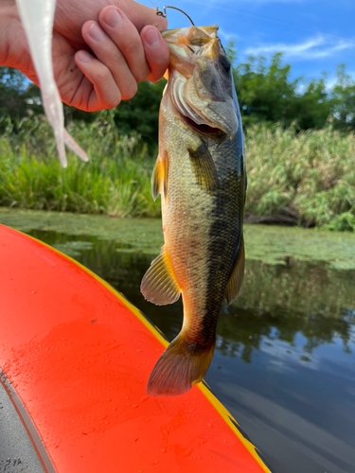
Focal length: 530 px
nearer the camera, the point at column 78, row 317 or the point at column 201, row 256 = point at column 201, row 256
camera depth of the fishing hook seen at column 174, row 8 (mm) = 431
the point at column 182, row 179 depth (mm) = 429
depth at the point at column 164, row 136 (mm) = 435
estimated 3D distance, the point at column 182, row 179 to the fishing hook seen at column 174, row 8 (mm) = 141
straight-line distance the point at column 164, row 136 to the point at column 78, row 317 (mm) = 201
